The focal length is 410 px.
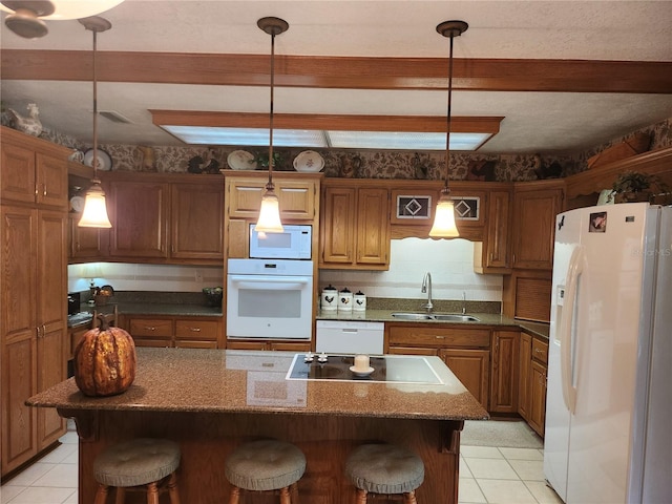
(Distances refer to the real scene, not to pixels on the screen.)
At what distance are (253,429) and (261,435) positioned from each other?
0.05m

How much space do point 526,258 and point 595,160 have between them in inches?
42.7

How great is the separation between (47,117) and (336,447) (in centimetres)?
339

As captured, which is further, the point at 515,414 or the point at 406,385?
the point at 515,414

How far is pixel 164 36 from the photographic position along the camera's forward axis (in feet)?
6.66

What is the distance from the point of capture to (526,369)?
3.59m

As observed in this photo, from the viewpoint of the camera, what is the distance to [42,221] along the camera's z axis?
2.82 m

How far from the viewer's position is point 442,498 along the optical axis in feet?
6.56

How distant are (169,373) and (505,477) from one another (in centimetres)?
239

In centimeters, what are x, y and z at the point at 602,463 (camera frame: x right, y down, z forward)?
(137, 109, 211)

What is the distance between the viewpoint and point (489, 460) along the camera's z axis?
309 centimetres

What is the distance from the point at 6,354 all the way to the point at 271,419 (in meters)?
1.83

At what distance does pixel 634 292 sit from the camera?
1957 mm

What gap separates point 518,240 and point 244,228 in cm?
261

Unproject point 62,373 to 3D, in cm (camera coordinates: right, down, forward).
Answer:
(-204, 91, 307)

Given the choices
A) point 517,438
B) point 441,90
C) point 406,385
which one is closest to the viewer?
point 406,385

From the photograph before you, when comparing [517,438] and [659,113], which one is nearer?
[659,113]

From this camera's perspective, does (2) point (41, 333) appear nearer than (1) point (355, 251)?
Yes

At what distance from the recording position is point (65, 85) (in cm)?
265

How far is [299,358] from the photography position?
2324mm

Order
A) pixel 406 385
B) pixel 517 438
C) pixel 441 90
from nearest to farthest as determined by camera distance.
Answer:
pixel 406 385 < pixel 441 90 < pixel 517 438

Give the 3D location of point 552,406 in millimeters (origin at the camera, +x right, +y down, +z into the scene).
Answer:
(1388, 991, 2629)

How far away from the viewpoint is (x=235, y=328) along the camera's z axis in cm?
374
